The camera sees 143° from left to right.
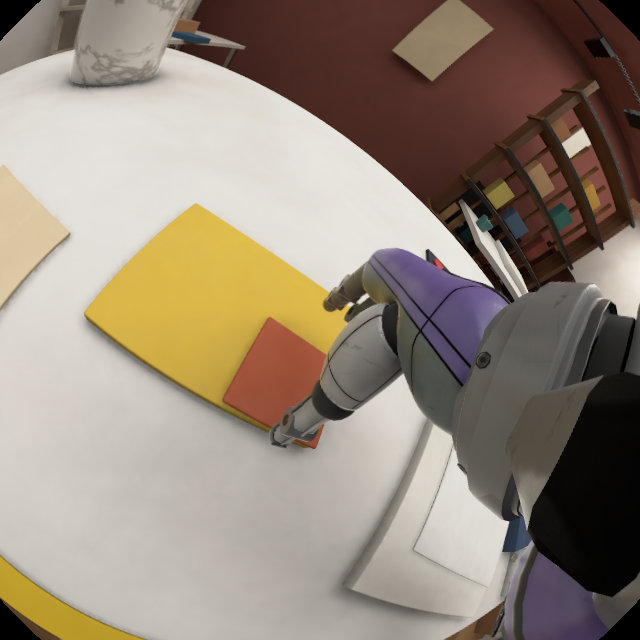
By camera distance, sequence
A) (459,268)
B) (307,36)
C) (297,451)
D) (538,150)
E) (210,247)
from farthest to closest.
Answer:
(538,150)
(307,36)
(459,268)
(210,247)
(297,451)

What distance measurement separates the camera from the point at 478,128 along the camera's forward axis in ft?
5.271

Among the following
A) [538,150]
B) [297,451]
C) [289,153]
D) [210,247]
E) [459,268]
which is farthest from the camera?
[538,150]

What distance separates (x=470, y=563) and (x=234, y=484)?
1.300ft

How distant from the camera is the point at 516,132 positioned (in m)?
1.104

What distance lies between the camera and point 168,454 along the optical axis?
148 millimetres

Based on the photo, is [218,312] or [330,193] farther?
[330,193]

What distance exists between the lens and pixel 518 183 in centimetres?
181.8

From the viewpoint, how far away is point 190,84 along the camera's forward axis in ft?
1.231

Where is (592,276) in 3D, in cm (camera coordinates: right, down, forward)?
(318.6, -50.9, 173.1)

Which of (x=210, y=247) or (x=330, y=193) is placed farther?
(x=330, y=193)

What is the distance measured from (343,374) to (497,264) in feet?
5.368

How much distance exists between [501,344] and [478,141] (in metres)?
2.817

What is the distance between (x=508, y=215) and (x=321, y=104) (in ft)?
6.606

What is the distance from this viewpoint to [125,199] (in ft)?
0.664

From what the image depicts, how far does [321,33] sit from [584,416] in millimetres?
2958

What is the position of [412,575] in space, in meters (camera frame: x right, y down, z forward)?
(0.107, 0.294, 0.175)

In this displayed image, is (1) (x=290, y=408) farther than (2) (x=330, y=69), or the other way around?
(2) (x=330, y=69)

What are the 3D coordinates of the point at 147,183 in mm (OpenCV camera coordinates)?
(-205, -163, 226)

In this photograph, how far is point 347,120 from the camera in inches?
78.06

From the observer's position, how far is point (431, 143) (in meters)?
1.910

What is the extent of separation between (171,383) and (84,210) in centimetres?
20.9

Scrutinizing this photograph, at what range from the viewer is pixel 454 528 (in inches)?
9.16
